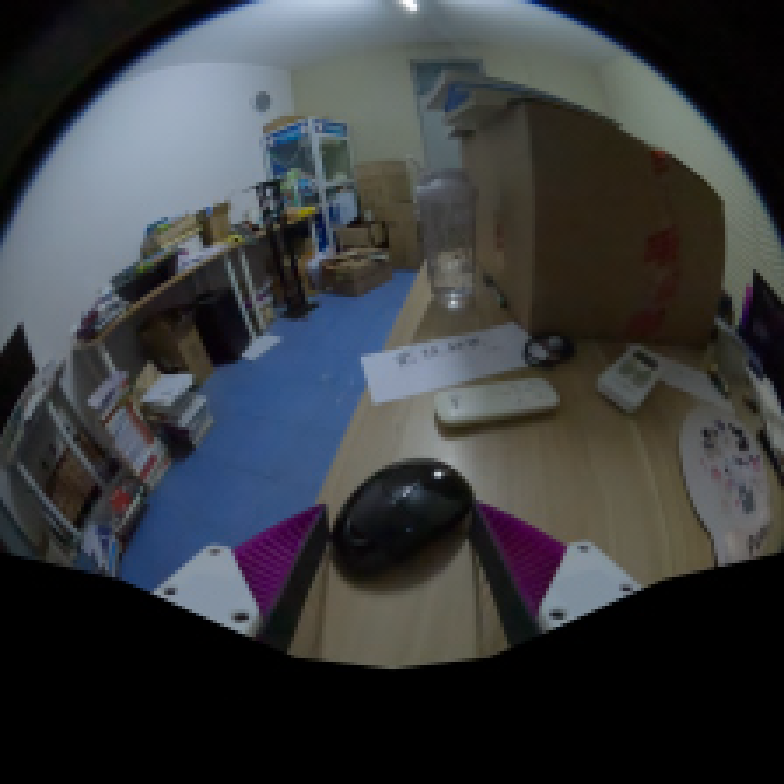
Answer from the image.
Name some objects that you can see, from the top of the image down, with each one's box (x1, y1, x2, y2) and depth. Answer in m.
1. cardboard box: [354, 161, 413, 220], 2.587 m
2. clear plastic bottle: [416, 168, 476, 308], 0.352 m
3. cardboard box: [200, 203, 231, 245], 1.734 m
4. cardboard box: [385, 203, 424, 270], 2.721 m
5. cardboard box: [336, 220, 385, 252], 2.766 m
6. cardboard box: [322, 248, 392, 298], 2.432 m
7. wooden desk: [290, 273, 714, 665], 0.209 m
8. cardboard box: [140, 312, 214, 385], 1.498 m
9. white paper sheet: [360, 322, 528, 406], 0.346 m
10. white remote control: [598, 346, 662, 413], 0.262 m
11. book stack: [140, 374, 214, 452], 1.202 m
12. white remote control: [434, 378, 560, 427], 0.271 m

